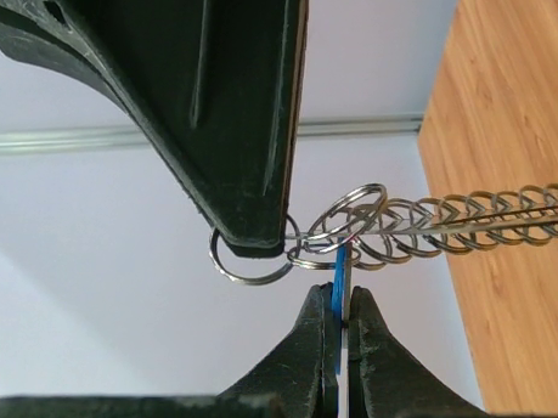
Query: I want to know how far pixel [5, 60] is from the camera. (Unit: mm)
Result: around 837 mm
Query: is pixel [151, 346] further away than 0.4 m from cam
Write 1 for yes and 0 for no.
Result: 1
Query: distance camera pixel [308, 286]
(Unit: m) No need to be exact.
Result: around 0.82 m
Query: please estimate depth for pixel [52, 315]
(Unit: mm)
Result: around 811 mm
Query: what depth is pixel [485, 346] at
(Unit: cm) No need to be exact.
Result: around 66 cm
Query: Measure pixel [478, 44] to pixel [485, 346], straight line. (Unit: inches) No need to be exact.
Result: around 15 in
